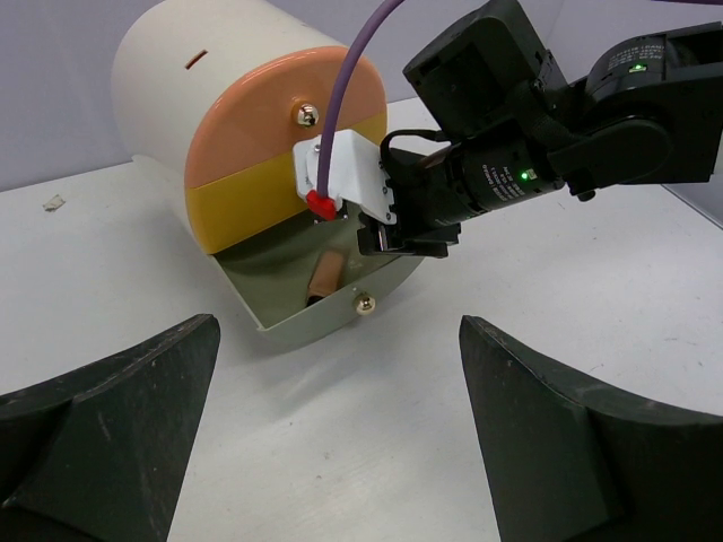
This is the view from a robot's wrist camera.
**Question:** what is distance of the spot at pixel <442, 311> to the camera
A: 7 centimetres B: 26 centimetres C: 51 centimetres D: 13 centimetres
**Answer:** C

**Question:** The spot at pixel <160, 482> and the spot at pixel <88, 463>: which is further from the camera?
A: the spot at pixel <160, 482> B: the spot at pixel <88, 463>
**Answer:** A

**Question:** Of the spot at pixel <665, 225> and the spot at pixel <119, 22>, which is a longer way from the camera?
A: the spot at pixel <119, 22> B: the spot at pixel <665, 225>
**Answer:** B

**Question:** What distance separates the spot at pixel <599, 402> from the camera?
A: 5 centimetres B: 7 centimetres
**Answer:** B

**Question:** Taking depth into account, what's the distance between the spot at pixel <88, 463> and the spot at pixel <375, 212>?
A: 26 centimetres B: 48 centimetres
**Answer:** A

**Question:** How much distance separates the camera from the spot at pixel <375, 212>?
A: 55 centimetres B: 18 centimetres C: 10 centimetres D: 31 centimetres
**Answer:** D

